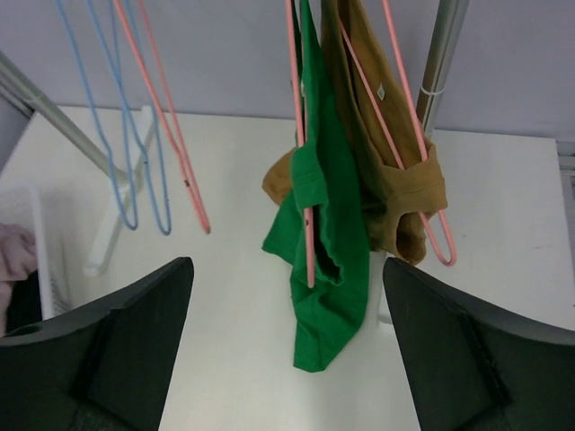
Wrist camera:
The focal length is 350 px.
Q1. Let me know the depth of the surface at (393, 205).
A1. about 13.9 in

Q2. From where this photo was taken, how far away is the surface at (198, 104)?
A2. about 28.7 in

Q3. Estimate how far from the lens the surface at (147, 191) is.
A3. about 27.2 in

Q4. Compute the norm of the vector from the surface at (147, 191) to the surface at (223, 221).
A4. about 6.9 in

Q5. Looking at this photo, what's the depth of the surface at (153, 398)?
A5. about 4.2 in

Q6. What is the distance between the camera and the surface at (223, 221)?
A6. about 25.4 in

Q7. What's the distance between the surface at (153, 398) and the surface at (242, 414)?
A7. about 18.5 in

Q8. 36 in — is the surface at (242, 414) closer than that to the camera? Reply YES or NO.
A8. YES

